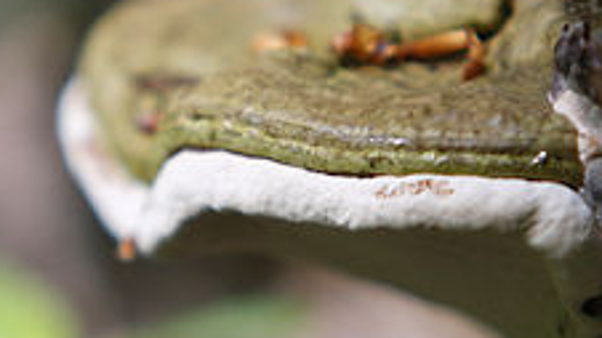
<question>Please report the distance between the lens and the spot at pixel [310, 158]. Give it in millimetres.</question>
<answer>Relative to the camera, the spot at pixel [310, 158] sits at a depth of 221 millimetres.</answer>
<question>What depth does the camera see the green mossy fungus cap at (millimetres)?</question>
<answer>The green mossy fungus cap is at a depth of 227 millimetres.</answer>
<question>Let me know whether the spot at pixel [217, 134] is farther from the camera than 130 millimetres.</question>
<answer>yes</answer>
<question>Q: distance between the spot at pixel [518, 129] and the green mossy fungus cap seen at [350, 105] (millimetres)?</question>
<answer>Straight-line distance, the spot at pixel [518, 129] to the green mossy fungus cap seen at [350, 105]: 33 millimetres.</answer>
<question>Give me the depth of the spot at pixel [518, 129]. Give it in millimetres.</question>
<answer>The spot at pixel [518, 129] appears at a camera distance of 209 millimetres.</answer>
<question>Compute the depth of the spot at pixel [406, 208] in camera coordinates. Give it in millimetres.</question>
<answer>The spot at pixel [406, 208] has a depth from the camera of 213 millimetres.</answer>
